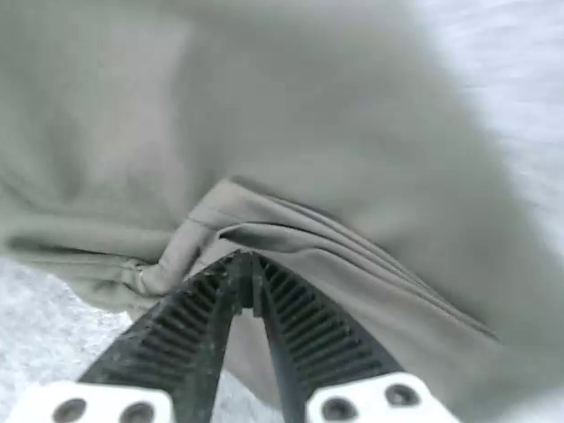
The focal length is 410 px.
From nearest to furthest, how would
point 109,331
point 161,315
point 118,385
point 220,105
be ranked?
point 118,385
point 161,315
point 220,105
point 109,331

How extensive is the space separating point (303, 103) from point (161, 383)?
0.317 feet

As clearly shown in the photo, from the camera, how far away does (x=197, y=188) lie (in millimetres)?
152

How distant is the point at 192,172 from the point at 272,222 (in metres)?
0.034

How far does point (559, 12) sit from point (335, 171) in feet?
0.278

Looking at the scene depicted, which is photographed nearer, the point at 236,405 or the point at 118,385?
the point at 118,385

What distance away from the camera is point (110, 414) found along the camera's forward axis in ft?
0.232

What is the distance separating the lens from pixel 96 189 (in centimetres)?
15.3

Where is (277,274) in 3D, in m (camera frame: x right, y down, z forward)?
(-0.001, 0.018, 0.119)

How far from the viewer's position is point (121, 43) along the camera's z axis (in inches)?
5.31

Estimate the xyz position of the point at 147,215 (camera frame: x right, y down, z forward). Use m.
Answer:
(-0.051, 0.001, 0.156)

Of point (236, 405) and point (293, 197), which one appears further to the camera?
point (236, 405)

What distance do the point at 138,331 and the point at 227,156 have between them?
0.238 ft

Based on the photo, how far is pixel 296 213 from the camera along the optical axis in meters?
0.149

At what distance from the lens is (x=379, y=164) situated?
143mm

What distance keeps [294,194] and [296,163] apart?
0.011 metres

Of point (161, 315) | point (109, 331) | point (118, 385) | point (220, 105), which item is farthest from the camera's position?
point (109, 331)

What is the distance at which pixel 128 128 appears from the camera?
0.477 feet

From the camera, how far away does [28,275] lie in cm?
16.2

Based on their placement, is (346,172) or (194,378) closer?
(194,378)

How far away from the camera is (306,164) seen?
14.5 cm

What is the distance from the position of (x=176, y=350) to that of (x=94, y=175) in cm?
8.8

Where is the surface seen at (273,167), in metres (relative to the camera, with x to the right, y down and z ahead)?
(-0.003, -0.016, 0.147)
